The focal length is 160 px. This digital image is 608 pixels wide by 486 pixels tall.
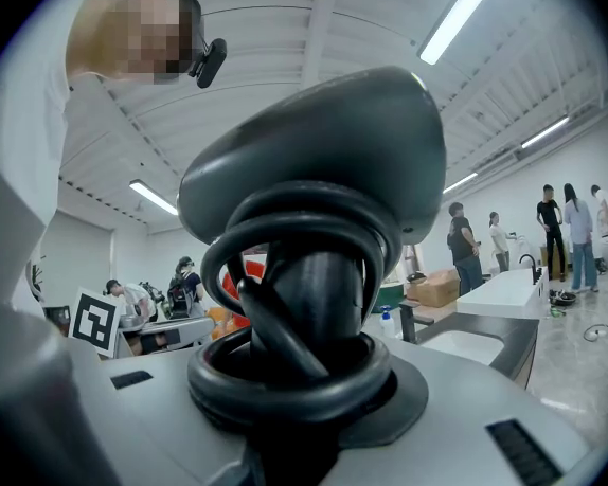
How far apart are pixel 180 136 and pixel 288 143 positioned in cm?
232.9

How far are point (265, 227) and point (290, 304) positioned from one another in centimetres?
4.2

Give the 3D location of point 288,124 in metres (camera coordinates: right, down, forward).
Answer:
(-0.008, -0.059, 0.069)

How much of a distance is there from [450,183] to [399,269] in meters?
2.632

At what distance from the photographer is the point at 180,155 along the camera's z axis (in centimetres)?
169.0

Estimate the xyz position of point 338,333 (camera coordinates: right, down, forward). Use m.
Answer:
(0.018, 0.047, 0.076)

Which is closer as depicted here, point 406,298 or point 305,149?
point 305,149

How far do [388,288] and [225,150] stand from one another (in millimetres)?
3689

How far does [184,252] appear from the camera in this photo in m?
3.268

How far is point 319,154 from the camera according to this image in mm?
72

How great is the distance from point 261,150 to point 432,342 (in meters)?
0.856

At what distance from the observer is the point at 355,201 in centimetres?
7.4

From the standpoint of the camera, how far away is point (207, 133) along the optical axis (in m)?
1.542

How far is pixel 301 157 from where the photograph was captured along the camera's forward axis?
0.074 m

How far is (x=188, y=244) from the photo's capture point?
3324mm

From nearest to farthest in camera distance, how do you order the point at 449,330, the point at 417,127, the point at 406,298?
the point at 417,127
the point at 449,330
the point at 406,298

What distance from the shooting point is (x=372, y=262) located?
0.279ft

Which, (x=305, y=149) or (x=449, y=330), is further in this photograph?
(x=449, y=330)

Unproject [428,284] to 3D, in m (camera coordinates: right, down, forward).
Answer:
(2.478, 0.803, 2.622)

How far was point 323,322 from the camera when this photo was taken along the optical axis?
76mm

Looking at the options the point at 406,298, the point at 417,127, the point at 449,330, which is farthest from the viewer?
the point at 406,298

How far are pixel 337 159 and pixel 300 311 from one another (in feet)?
0.258

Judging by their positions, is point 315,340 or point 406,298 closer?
point 315,340
